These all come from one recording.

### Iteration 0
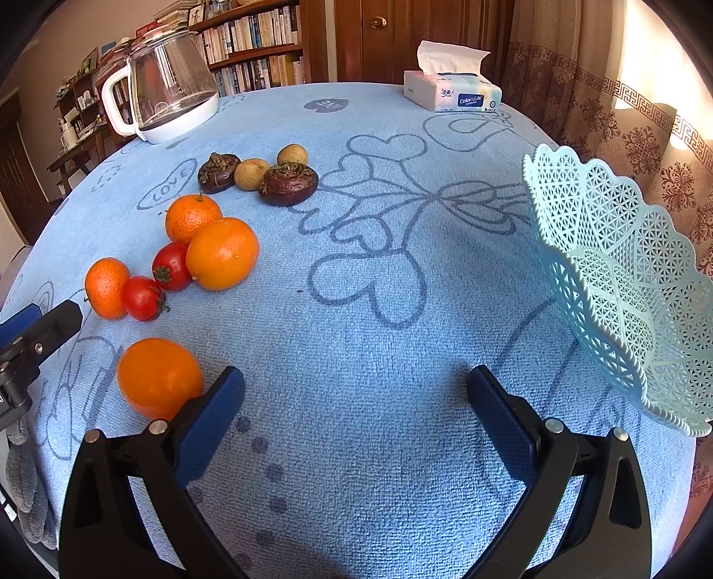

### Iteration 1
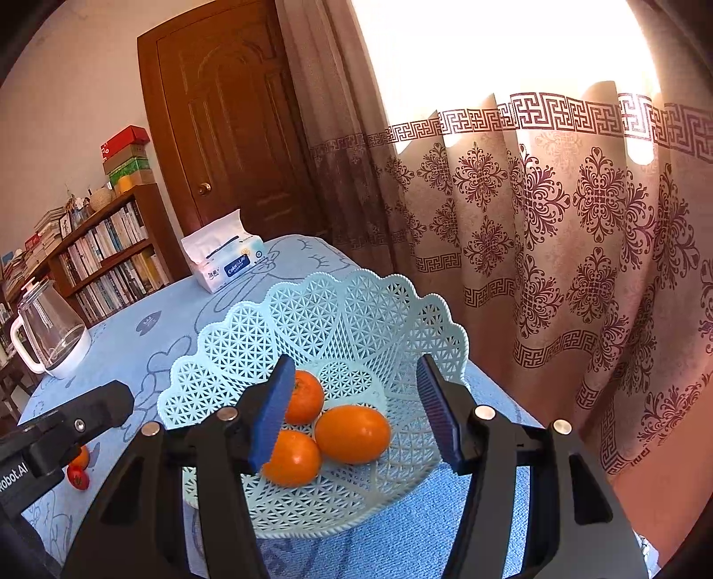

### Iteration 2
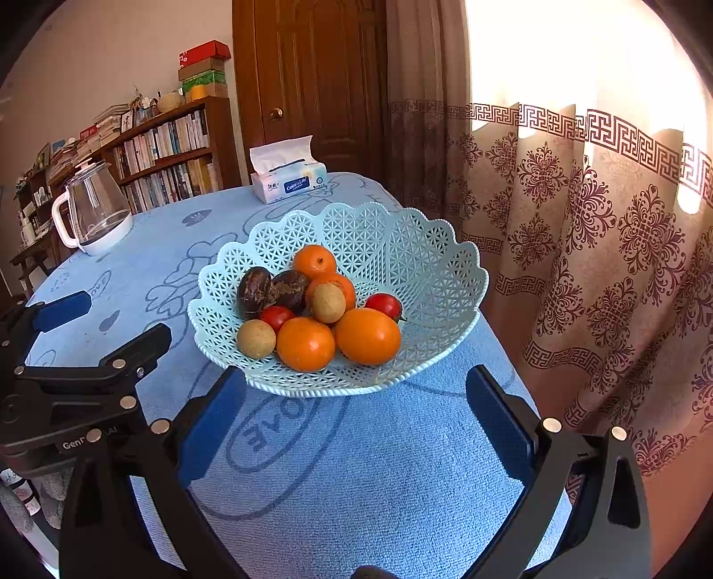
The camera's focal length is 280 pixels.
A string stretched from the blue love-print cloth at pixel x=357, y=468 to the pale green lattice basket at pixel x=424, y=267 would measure 17.2 centimetres.
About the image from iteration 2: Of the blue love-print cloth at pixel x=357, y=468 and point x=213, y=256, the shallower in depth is the blue love-print cloth at pixel x=357, y=468.
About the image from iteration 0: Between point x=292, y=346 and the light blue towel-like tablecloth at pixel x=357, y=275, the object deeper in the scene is the light blue towel-like tablecloth at pixel x=357, y=275.
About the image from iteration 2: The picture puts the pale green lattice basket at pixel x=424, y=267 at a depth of 23.7 centimetres.
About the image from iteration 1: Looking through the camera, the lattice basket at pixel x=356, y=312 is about 24.1 centimetres away.
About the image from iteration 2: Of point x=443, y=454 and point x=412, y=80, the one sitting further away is point x=412, y=80.
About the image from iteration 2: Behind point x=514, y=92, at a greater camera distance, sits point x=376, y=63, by 54.6 centimetres.
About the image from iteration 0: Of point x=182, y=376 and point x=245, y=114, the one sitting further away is point x=245, y=114.
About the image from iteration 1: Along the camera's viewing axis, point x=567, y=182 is 25.5 centimetres out.
